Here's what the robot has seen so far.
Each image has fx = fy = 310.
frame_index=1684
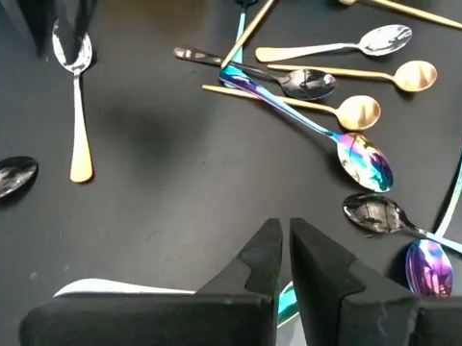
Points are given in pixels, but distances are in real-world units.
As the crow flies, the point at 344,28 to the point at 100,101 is 27.8 centimeters.
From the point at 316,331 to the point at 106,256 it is 22.8 centimeters.
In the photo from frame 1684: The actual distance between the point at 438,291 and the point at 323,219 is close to 10.3 centimeters.
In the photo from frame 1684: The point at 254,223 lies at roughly 27.3 centimeters from the camera.
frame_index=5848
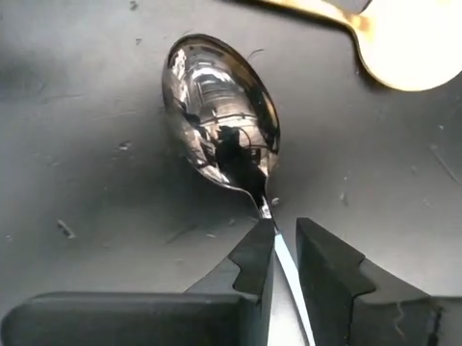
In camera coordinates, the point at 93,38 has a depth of 10.2 centimeters.
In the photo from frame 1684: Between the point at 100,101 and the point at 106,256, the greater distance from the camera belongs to the point at 100,101.
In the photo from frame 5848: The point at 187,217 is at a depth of 11.8 centimeters.
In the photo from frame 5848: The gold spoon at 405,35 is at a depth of 11.1 centimeters.
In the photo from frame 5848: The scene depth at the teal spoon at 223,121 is 9.9 centimeters.
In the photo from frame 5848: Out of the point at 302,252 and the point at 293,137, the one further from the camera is the point at 293,137.
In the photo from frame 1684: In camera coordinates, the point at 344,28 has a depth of 35.1 centimeters.
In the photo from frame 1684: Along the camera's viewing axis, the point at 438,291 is 22.4 centimeters out.
